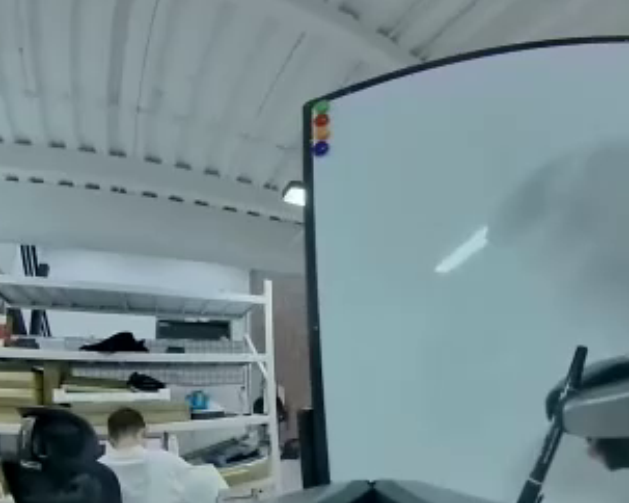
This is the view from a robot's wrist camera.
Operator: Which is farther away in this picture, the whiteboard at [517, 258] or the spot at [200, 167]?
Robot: spot at [200, 167]
